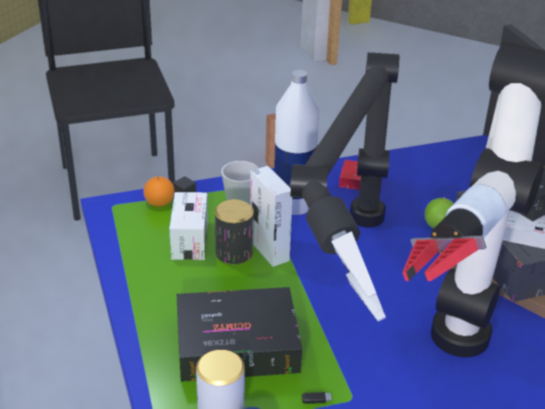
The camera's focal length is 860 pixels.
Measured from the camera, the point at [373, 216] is 1.78 meters away.
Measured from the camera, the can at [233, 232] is 1.64 meters away.
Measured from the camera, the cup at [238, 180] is 1.86 meters away.
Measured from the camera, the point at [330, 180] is 1.95 meters away.
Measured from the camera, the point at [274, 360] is 1.44 meters away.
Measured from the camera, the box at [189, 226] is 1.66 meters away.
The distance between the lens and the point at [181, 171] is 3.66 meters.
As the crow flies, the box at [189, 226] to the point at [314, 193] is 0.33 meters.
